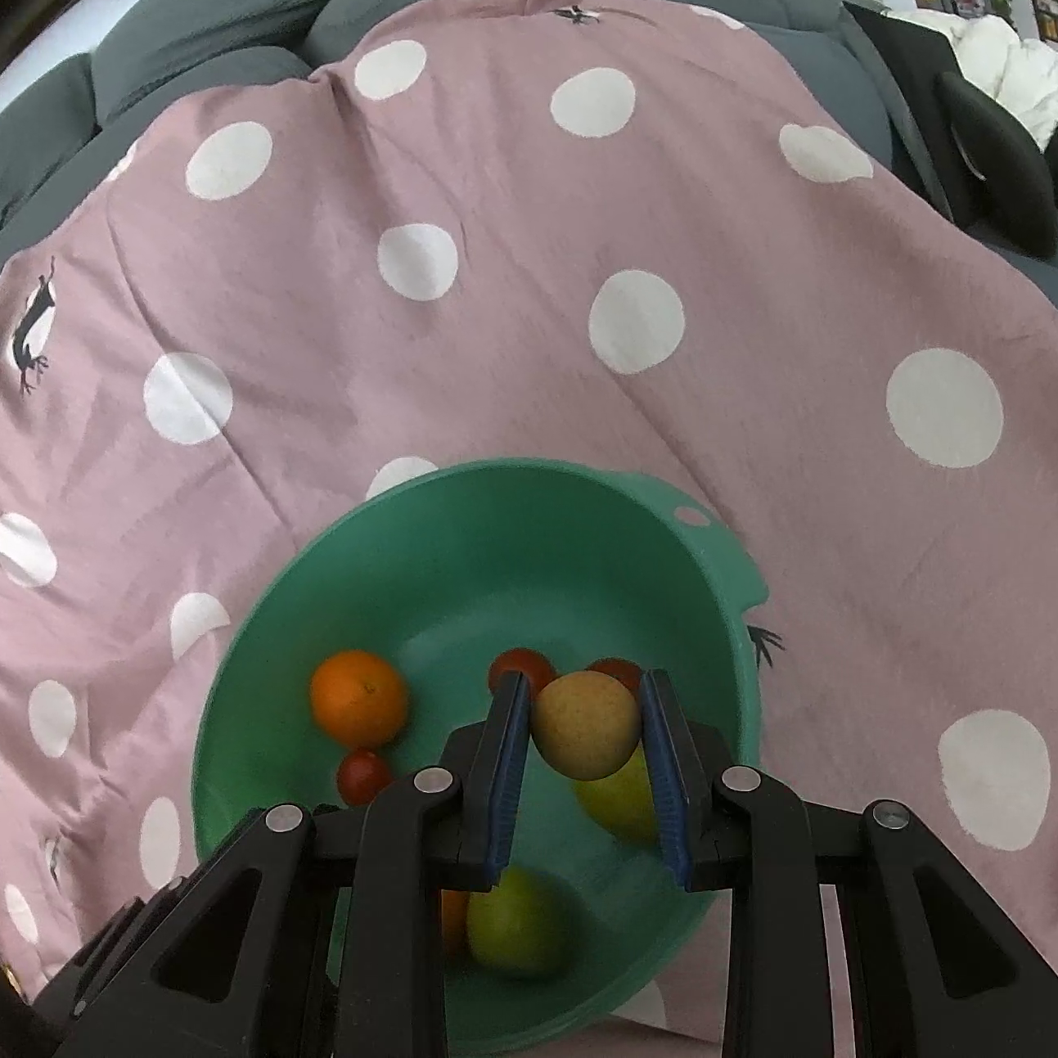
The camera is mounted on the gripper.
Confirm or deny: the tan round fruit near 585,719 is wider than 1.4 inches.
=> nope
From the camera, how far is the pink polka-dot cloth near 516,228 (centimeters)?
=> 30.1 centimeters
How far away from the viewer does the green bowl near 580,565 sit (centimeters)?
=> 20.7 centimeters
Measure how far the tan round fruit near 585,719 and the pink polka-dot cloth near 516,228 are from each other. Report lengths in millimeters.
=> 334 millimeters
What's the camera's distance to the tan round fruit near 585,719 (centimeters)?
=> 10.8 centimeters
